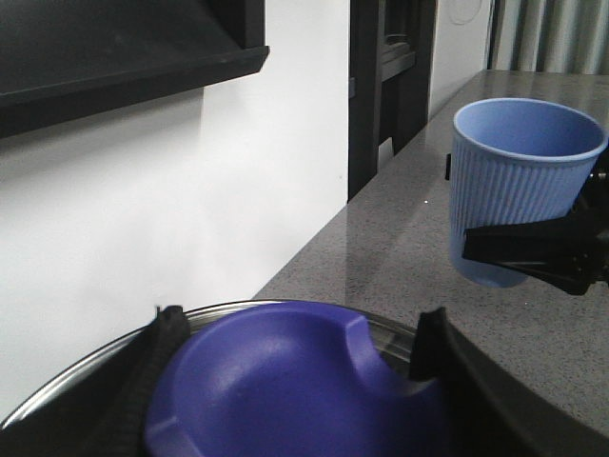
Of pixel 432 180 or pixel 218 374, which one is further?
pixel 432 180

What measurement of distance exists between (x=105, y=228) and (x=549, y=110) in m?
0.33

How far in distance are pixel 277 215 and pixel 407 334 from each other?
1.521ft

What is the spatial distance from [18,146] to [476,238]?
0.29 m

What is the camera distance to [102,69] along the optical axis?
0.28 m

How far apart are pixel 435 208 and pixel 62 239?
2.172ft

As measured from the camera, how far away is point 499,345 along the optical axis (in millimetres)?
536

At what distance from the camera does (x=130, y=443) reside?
7.5cm

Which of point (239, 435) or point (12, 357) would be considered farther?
point (12, 357)

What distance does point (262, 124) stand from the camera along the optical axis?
1.814ft

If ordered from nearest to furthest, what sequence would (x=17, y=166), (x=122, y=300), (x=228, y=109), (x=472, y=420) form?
(x=472, y=420) → (x=17, y=166) → (x=122, y=300) → (x=228, y=109)

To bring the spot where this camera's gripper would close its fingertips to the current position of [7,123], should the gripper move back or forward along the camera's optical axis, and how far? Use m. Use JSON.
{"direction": "forward", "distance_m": 0.113}

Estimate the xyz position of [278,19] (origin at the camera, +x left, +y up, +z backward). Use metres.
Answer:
(0.031, 0.220, -0.545)

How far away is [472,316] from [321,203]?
294 mm

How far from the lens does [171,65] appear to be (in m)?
0.32

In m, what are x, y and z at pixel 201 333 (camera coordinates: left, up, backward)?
(0.023, -0.027, -0.104)

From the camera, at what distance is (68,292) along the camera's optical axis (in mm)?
353

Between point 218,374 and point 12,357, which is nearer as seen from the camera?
point 218,374

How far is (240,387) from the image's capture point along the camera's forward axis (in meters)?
0.10

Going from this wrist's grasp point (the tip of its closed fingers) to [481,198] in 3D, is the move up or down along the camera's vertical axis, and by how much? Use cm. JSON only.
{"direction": "up", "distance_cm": 4.0}

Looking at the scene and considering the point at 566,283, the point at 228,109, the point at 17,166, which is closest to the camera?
the point at 566,283

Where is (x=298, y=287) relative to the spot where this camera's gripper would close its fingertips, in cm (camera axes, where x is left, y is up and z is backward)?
(0.9, -7.3, -52.5)

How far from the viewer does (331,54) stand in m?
0.69

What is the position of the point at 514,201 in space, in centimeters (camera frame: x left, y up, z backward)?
(-11.9, 0.5, -26.8)

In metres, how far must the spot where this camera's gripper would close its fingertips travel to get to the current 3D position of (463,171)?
0.20

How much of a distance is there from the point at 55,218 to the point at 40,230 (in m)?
0.01

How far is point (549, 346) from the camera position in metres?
0.53
